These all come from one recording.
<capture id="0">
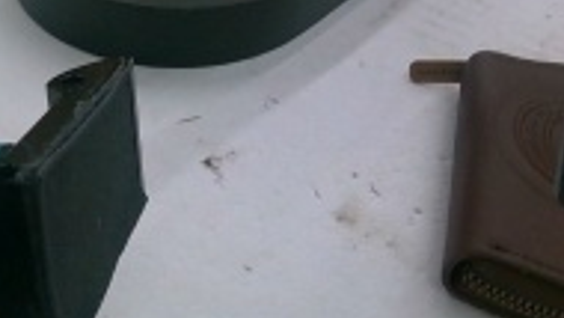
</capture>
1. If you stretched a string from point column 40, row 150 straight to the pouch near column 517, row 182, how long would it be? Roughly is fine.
About 163 mm.
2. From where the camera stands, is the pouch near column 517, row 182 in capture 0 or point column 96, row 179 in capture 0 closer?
Point column 96, row 179 in capture 0.
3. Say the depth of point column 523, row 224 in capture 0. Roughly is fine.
About 193 mm.
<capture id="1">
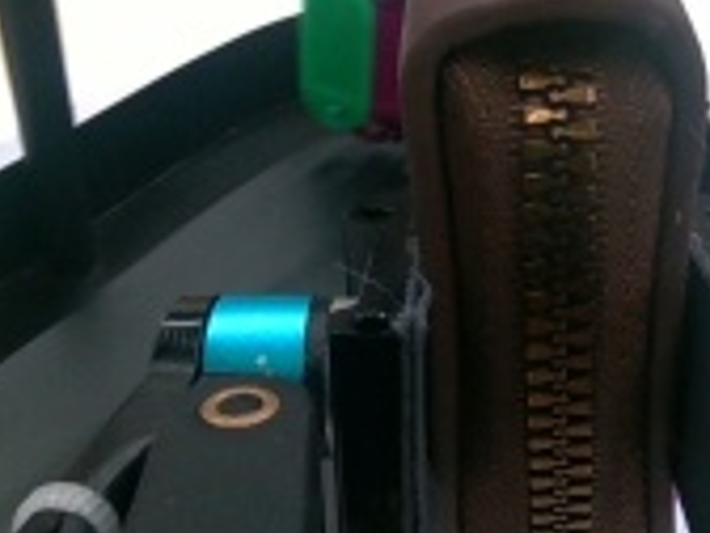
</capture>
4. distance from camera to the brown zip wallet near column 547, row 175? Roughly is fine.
About 80 mm.
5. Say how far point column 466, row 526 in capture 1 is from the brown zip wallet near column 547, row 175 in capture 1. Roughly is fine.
About 39 mm.
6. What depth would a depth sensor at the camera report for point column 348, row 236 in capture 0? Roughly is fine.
About 217 mm.
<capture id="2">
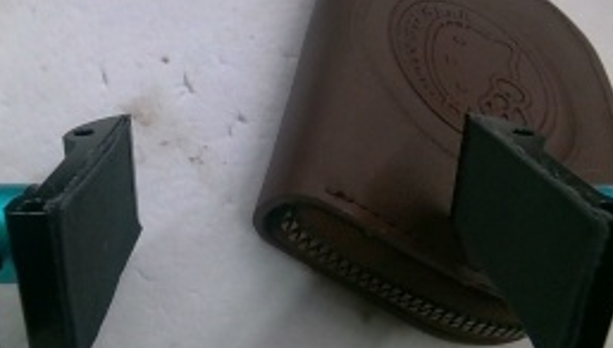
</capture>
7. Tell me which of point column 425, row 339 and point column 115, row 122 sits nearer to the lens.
Point column 115, row 122.
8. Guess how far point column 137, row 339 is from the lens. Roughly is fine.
About 99 mm.
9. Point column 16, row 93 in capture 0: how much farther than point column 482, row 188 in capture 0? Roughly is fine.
About 42 mm.
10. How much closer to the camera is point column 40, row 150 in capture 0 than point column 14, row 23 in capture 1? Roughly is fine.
115 mm.
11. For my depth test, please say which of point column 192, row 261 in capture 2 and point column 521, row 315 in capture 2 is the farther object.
Point column 192, row 261 in capture 2.
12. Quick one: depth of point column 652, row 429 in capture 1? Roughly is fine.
About 89 mm.
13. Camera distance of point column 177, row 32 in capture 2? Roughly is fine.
About 138 mm.
